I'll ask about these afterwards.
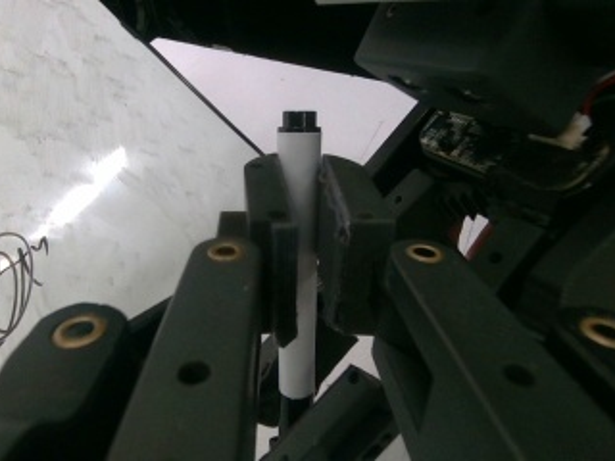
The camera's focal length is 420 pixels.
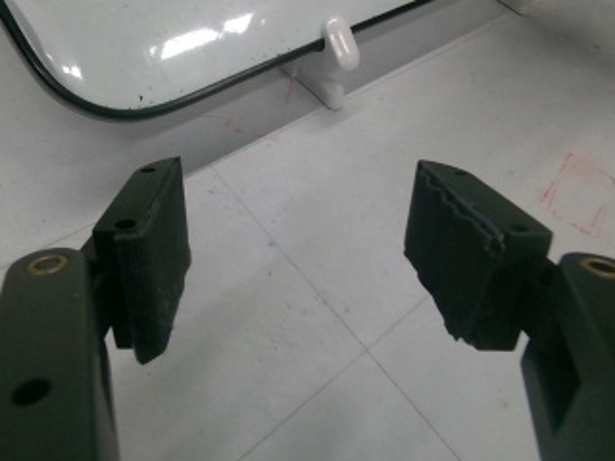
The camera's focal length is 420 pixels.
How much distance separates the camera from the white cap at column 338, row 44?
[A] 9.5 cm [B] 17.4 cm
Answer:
B
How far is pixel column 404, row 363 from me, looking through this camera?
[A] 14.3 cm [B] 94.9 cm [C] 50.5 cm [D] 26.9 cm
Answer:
A
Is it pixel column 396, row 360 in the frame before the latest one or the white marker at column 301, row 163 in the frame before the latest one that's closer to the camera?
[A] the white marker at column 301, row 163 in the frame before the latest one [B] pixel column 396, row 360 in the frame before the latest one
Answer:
B
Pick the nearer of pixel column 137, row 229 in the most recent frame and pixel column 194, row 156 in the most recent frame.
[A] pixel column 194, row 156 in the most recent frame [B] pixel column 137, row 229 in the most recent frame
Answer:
B
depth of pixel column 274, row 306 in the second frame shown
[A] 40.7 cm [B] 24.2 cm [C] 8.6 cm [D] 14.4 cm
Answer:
D
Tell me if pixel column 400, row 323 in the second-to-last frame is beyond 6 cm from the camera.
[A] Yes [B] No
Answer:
A
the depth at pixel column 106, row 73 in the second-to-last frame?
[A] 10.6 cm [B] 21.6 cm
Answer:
B
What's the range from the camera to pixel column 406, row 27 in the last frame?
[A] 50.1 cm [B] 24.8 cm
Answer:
B
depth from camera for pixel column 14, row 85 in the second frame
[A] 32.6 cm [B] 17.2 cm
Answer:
B
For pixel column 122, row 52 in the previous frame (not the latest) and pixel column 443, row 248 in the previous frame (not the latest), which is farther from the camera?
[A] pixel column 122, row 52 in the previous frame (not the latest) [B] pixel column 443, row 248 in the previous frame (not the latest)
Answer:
A
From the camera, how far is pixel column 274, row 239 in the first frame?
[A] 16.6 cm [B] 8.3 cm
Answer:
B
